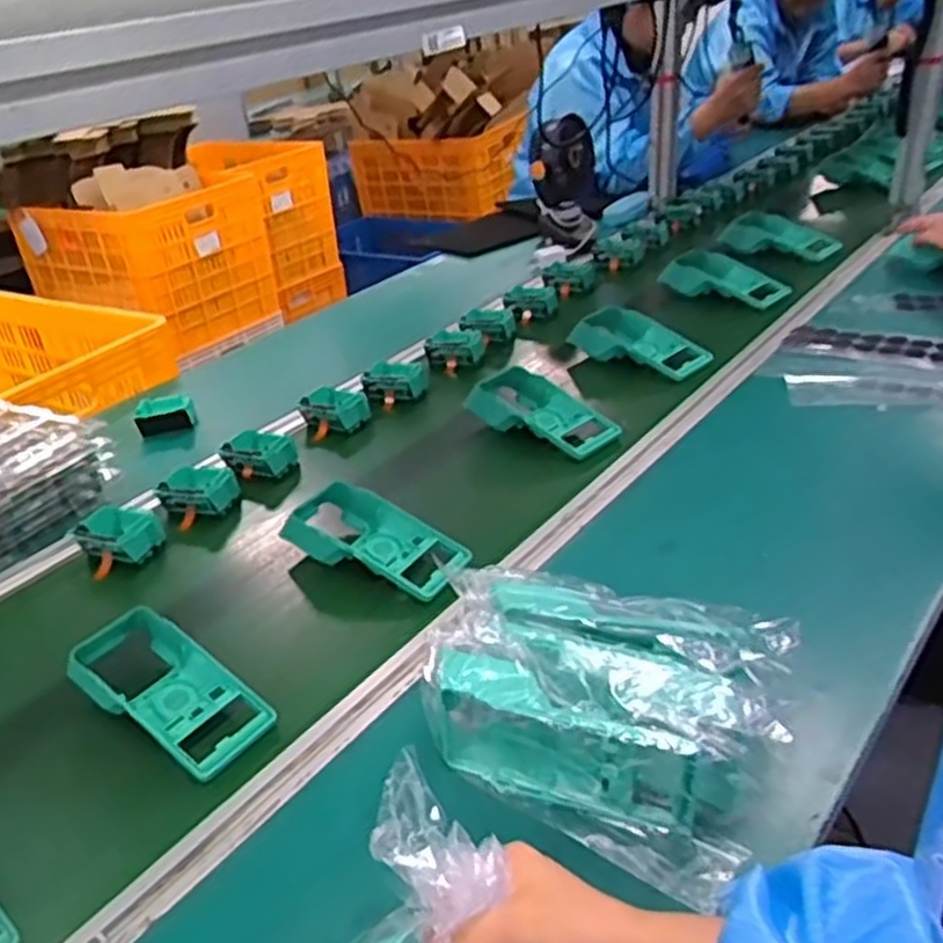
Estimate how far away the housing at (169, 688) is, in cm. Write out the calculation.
Edges: (97, 632), (241, 755)
True size ≈ 15.4 cm
Apparent size = √((241 − 97)² + (755 − 632)²) = 189 px
Focal length ≈ 860 px
Distance = focal length × true size ÷ apparent size = 860 × 15.4 ÷ 189 = 70.1 cm
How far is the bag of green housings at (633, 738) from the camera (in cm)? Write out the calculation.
Edges: (430, 655), (792, 740)
True size ≈ 25.7 cm
Apparent size = √((792 − 430)² + (740 − 655)²) = 372 px
Distance = focal length × true size ÷ apparent size = 860 × 25.7 ÷ 372 = 59.4 cm
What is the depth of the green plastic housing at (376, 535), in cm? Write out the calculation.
Edges: (300, 505), (452, 581)
True size ≈ 16.7 cm
Apparent size = √((452 − 300)² + (581 − 505)²) = 170 px
Distance = focal length × true size ÷ apparent size = 860 × 16.7 ÷ 170 = 84.5 cm
